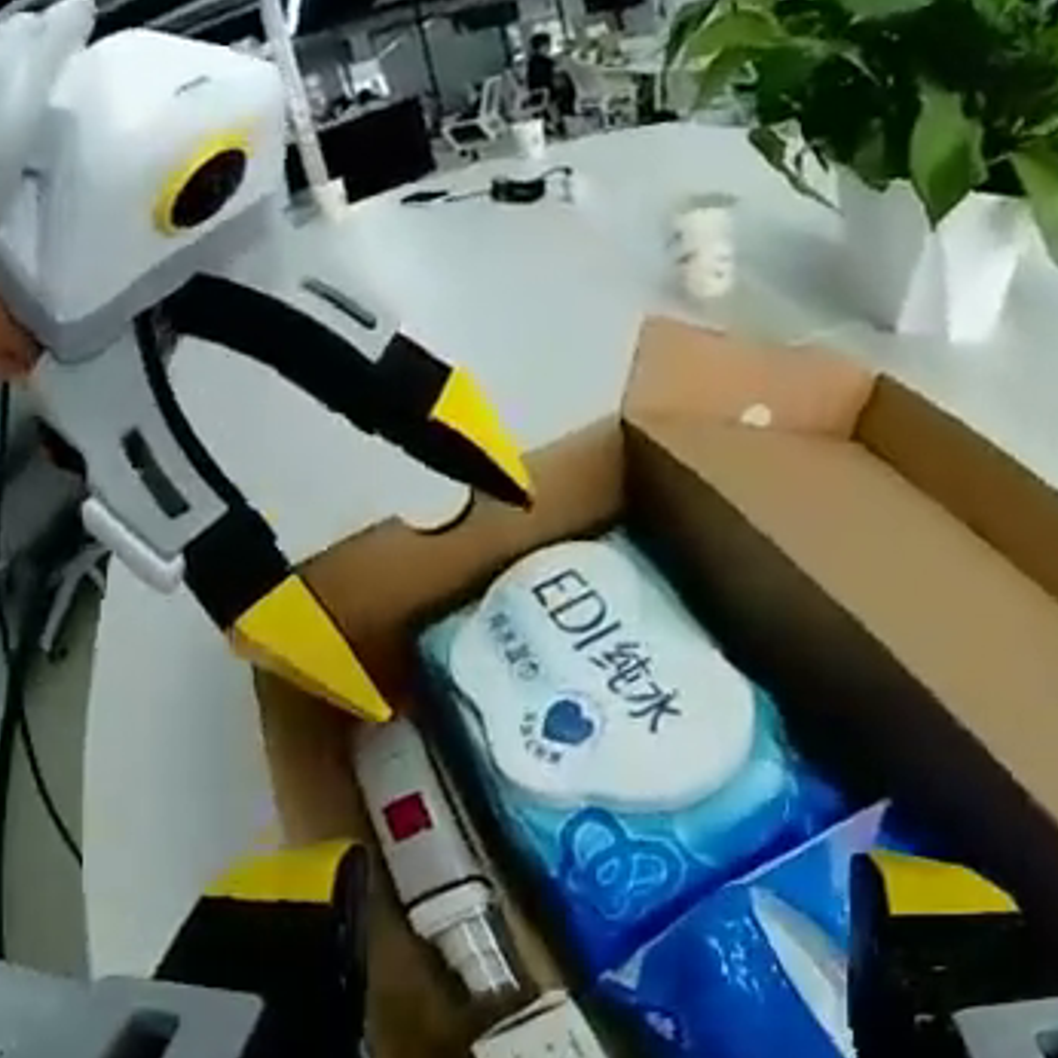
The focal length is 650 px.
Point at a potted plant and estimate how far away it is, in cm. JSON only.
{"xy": [970, 81], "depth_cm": 26.3}
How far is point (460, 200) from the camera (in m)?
0.95
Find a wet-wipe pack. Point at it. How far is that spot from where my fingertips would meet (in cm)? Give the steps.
Where the fingertips would meet: pixel (657, 818), depth ~ 12.8 cm
Wet-wipe pack: pixel (643, 778), depth ~ 16.2 cm
Ahead = object depth - fingertip depth = 16.2 - 12.8 = 3.4 cm
Right of the fingertips ~ -0.1 cm
Down from the fingertips ~ 0.3 cm
Total distance = sqrt(ahead**2 + right**2 + down**2) = sqrt(3.4**2 + (-0.1)**2 + 0.3**2) = 3.4 cm
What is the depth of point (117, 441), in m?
0.12
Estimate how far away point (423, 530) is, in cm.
22.2
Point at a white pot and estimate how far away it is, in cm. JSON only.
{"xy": [934, 285], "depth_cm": 39.5}
